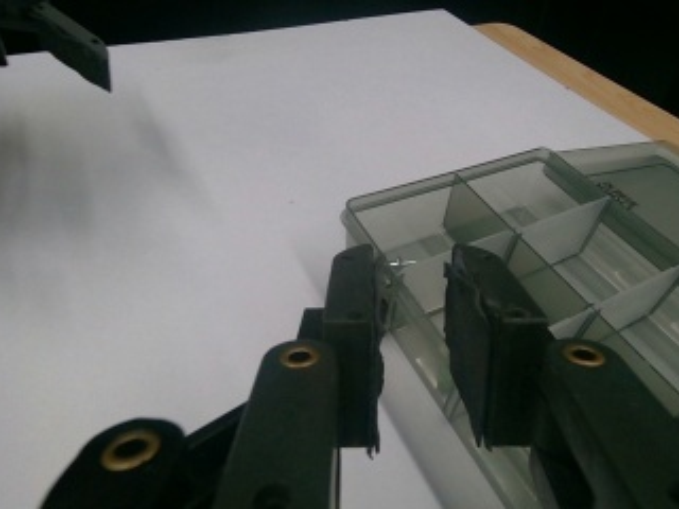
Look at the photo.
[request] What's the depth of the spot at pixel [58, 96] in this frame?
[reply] 13.9 inches
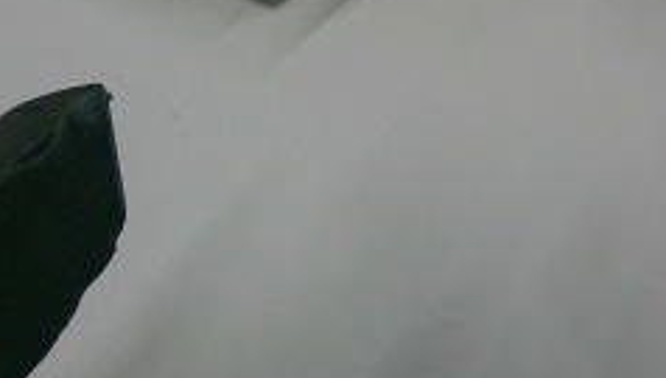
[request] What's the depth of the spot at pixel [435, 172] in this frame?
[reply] 6.6 inches
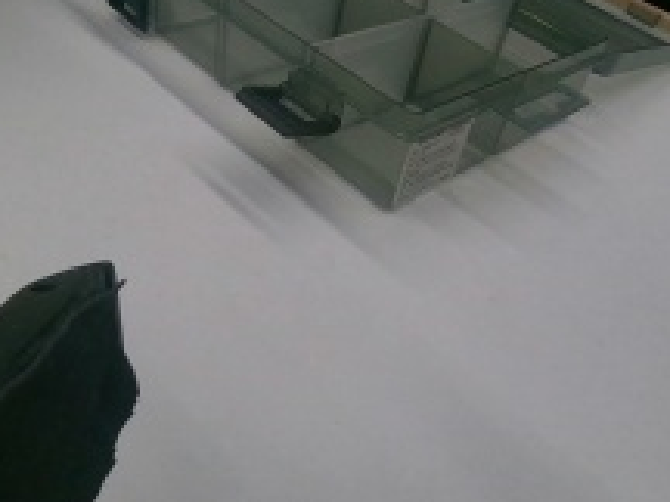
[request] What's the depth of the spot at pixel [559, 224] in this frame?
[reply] 9.9 inches
